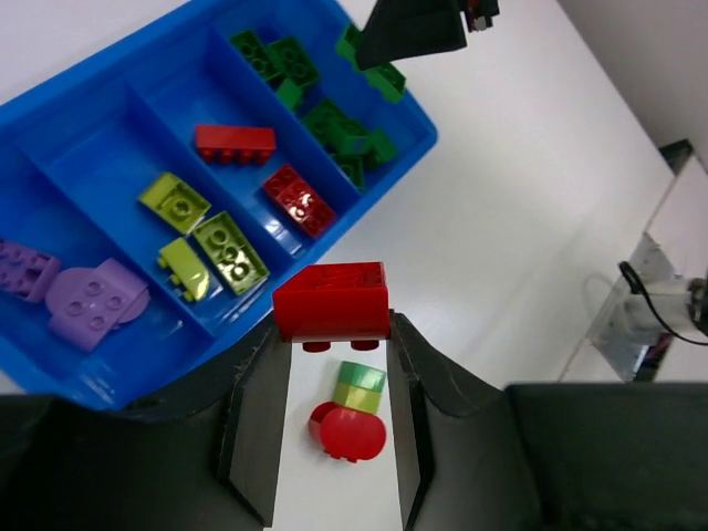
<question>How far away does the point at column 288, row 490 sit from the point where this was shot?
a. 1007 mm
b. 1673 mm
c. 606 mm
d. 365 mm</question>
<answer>d.</answer>
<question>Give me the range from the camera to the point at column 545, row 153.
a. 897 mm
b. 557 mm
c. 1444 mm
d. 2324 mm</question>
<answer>b.</answer>
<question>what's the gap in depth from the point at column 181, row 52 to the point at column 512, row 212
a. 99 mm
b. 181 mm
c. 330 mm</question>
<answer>b.</answer>
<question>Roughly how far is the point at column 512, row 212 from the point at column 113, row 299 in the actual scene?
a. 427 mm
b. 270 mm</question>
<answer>a.</answer>
